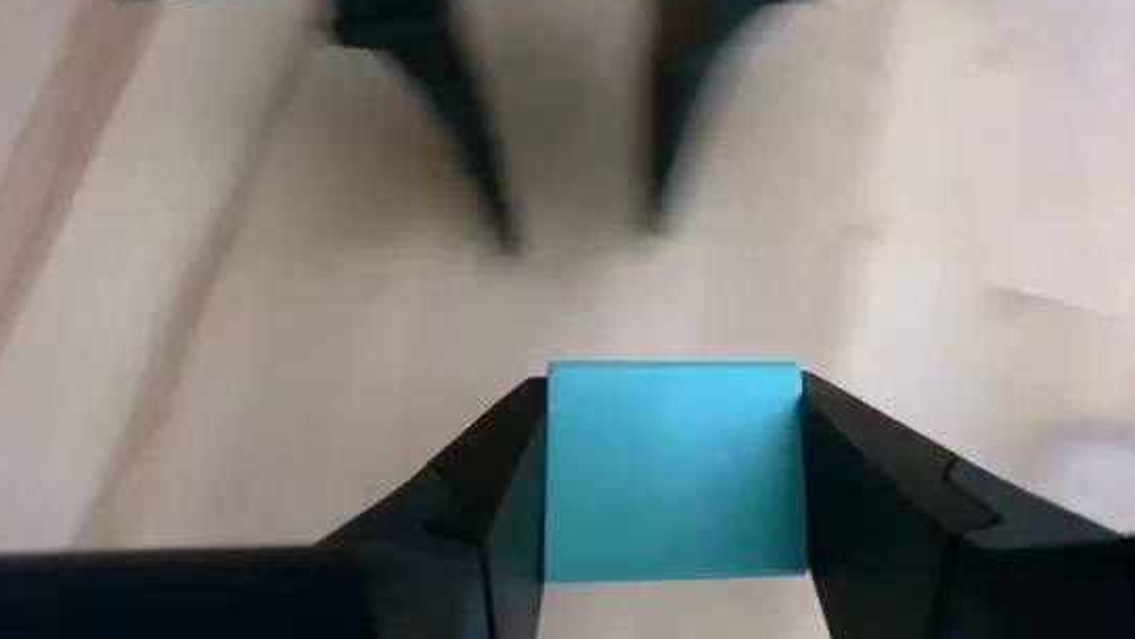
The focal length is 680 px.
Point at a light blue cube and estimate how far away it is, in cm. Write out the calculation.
Pixel: (671, 466)
Edges: (675, 361), (675, 579)
Size in the image = 579 − 361 = 218 px
Actual size ≈ 2.9 cm
Distance = focal length × actual size ÷ size in the image = 680 × 2.9 ÷ 218 = 9.0 cm
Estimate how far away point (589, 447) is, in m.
0.091
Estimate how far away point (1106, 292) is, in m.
0.226
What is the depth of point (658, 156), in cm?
18.5
